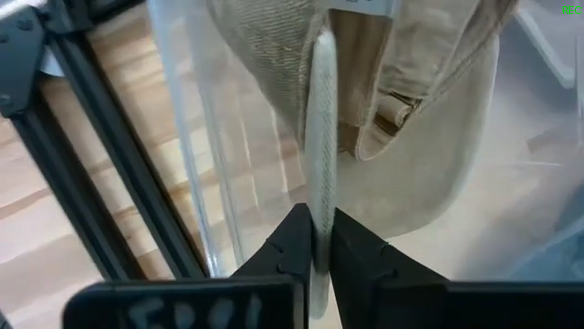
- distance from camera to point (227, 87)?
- ~24.4 cm
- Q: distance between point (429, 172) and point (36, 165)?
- ~33.2 cm
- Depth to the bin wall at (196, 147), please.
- ~24.9 cm
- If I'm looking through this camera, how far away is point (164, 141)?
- ~24.7 cm
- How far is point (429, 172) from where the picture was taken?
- ~25.0 cm
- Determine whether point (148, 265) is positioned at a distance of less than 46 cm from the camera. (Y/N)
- Y
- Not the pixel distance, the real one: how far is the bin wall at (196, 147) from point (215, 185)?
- ~3.5 cm
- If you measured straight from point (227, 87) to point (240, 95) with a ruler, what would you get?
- ~1.2 cm
